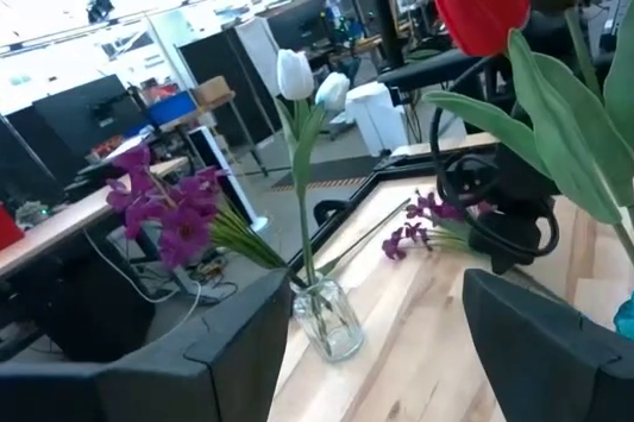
**Question:** Please report the distance between the lens and the purple flower located at [182, 241].
(A) 296 mm
(B) 160 mm
**Answer:** (A) 296 mm

**Question:** Let's figure out how wide the purple flower located at [182, 241] is.
(A) 22 mm
(B) 35 mm
**Answer:** (B) 35 mm

